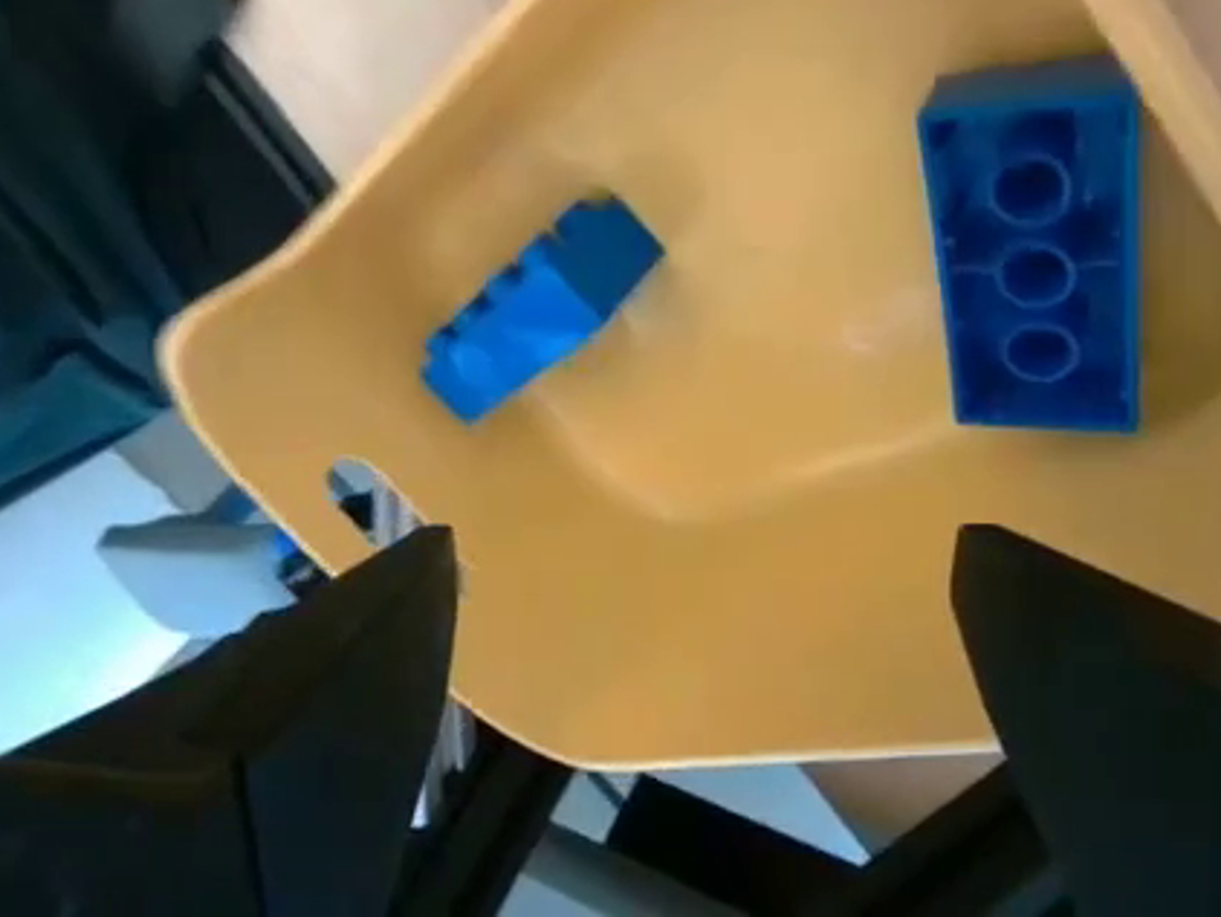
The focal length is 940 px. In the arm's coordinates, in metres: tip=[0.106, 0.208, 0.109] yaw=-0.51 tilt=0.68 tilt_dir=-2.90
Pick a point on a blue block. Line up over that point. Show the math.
Blue block: pixel (1025, 125)
Where the gripper would land: (920, 218)
Gap right in the picture ≈ 0.011 m
Gap up in the picture ≈ 0.018 m
Picture right, in the arm's axes = (cos(yaw), sin(yaw)) = (cos(-0.51), sin(-0.51)) = (0.873, -0.488)
Picture up, in the arm's axes = (-sin(yaw), cos(yaw)) = (0.488, 0.873)
Move = gap right × picture right + gap up × picture up = 0.011 × (0.873, -0.488) + 0.018 × (0.488, 0.873) = (0.018, 0.010) m
Goal = tip + move = (0.106, 0.208) + (0.018, 0.010) = (0.124, 0.218) m
Distance to move = √(0.018² + 0.010²) = 0.021 m
Lined up already (within 0.02 m)? 0.021 ≥ 0.02, so no
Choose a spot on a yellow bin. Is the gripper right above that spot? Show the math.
Yellow bin: pixel (710, 496)
Where the gripper would land: (920, 218)
Gap right in the picture ≈ -0.036 m
Gap up in the picture ≈ -0.112 m
Picture right, in the arm's axes = (cos(yaw), sin(yaw)) = (cos(-0.51), sin(-0.51)) = (0.873, -0.488)
Picture up, in the arm's axes = (-sin(yaw), cos(yaw)) = (0.488, 0.873)
Move = gap right × picture right + gap up × picture up = -0.036 × (0.873, -0.488) + (-0.112) × (0.488, 0.873) = (-0.086, -0.080) m
Goal = tip + move = (0.106, 0.208) + (-0.086, -0.080) = (0.020, 0.128) m
Distance to move = √((-0.086)² + (-0.080)²) = 0.117 m
Lined up (within 0.02 m)? 0.117 ≥ 0.02, so no
